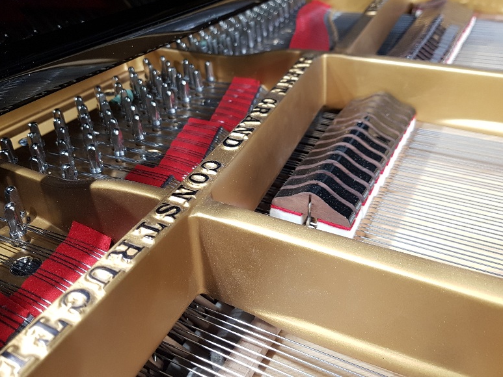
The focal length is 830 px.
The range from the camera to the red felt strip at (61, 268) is 17.3 inches.
